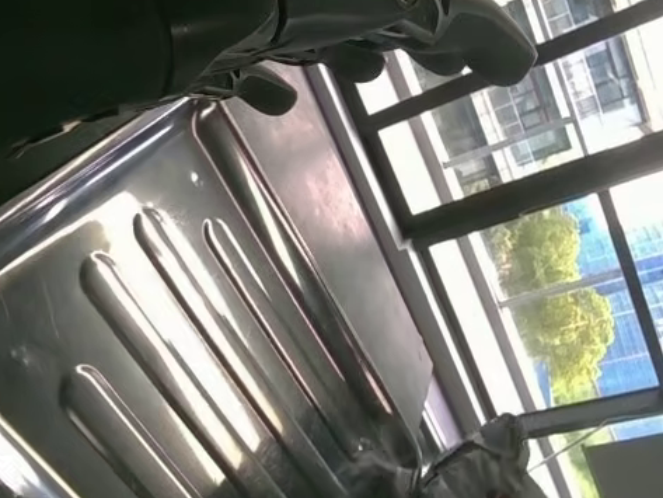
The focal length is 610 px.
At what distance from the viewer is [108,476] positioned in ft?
0.733

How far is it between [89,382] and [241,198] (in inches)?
5.96

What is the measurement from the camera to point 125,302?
0.855 feet

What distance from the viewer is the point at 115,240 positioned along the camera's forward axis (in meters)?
0.266

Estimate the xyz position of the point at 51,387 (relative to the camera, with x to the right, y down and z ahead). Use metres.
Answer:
(-0.098, 0.049, 0.214)

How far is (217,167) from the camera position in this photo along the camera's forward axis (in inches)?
13.55

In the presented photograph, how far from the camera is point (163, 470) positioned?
9.81 inches

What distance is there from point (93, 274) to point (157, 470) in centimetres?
8.4

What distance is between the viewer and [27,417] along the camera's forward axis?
202 millimetres

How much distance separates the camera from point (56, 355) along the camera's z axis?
0.221 metres

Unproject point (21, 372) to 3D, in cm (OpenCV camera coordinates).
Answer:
(-10.4, 4.1, 20.5)

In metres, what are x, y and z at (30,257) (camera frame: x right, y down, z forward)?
(-0.108, 0.003, 0.220)

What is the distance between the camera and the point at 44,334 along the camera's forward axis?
8.60 inches

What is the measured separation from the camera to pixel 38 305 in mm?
220
